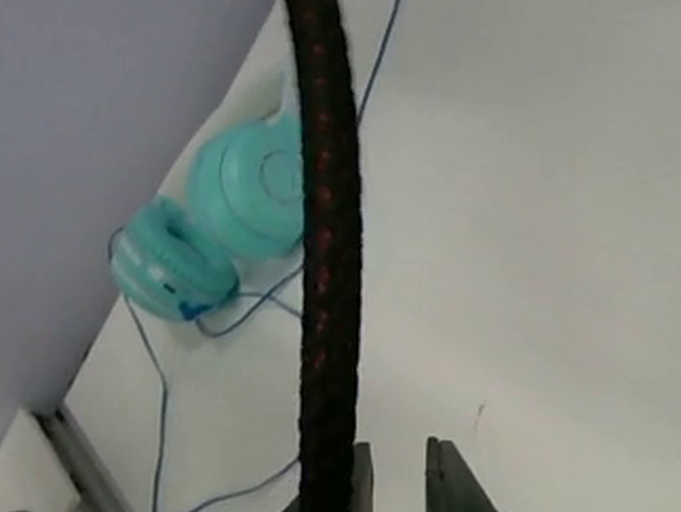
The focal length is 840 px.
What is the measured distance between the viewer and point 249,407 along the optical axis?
0.518 m

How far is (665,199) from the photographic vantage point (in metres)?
0.348

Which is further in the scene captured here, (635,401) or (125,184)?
(125,184)

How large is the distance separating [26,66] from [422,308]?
1.465 ft

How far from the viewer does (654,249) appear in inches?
13.44

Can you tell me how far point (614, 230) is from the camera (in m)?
0.362

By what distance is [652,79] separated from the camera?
38.2cm

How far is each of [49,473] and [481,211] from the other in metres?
0.448

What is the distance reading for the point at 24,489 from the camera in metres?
0.709

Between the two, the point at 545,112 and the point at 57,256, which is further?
the point at 57,256

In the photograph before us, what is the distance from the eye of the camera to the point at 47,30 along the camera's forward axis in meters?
0.720

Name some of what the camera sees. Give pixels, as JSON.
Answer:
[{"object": "braided black cable", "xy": [323, 262]}]

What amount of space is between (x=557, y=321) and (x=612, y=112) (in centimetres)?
10.6

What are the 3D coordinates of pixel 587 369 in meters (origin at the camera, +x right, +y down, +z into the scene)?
(0.104, 0.048, 0.341)

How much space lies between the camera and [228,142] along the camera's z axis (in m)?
0.519

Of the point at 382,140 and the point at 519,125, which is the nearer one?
the point at 519,125

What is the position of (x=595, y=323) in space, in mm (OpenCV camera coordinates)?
(109, 29, 348)

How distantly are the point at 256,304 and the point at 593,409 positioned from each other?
27.7 centimetres
